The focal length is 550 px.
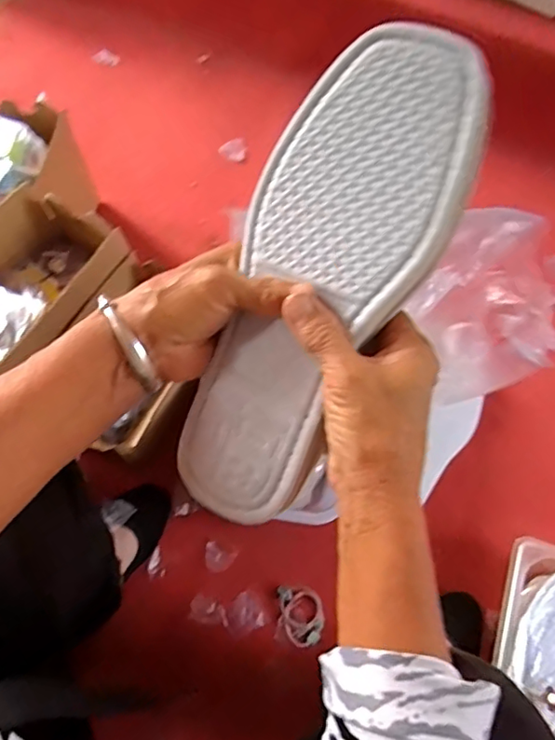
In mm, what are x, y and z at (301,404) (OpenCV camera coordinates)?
(13, 19, 308)

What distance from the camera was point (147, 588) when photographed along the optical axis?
0.71 metres

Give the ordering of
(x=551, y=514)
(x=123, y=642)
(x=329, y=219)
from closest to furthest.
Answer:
1. (x=329, y=219)
2. (x=123, y=642)
3. (x=551, y=514)

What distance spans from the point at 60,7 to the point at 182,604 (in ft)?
3.86

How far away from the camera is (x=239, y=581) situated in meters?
0.72

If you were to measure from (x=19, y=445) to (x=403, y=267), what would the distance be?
0.22 metres

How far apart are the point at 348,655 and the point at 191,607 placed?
1.636 feet

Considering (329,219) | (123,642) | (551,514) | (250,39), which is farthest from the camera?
(250,39)

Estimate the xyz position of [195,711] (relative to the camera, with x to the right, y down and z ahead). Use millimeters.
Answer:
(-98, 404, 657)

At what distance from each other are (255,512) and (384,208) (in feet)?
0.60

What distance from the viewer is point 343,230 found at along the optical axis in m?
0.30

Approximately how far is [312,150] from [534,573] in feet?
2.12

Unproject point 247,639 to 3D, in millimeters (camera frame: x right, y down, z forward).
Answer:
(-38, 336, 691)

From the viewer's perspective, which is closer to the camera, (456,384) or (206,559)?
(456,384)

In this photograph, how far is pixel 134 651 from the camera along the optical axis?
68.3 centimetres

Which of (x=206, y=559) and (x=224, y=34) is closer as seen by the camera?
(x=206, y=559)

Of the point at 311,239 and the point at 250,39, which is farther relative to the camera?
the point at 250,39

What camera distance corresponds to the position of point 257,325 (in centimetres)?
31.8

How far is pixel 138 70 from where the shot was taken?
112.7 centimetres

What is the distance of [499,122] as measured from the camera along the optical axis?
1.02 metres

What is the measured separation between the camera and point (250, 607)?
2.319 feet

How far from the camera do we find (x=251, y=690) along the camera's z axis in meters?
0.66

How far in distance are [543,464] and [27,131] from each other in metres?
0.87
